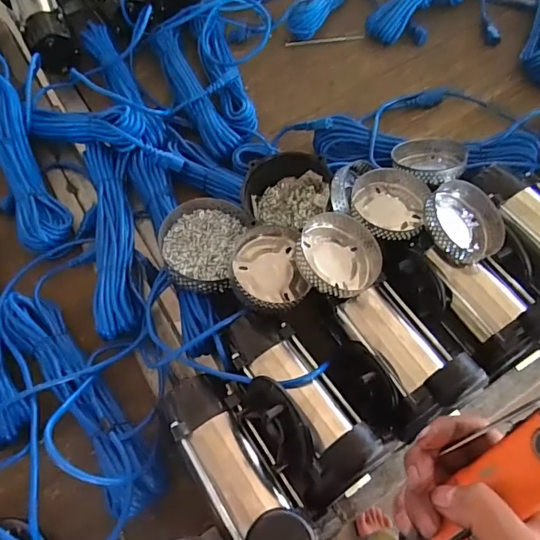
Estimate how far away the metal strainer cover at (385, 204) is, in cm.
64.0
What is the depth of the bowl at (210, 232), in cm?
66.6
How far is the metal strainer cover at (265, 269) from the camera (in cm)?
59.4
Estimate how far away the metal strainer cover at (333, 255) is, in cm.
59.4
